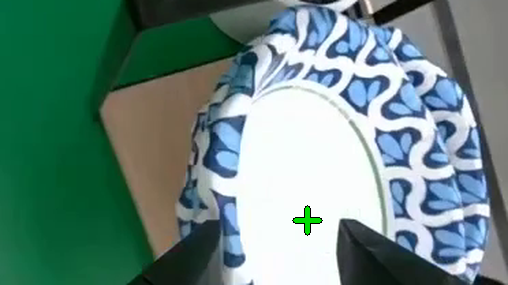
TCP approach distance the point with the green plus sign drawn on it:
92 mm
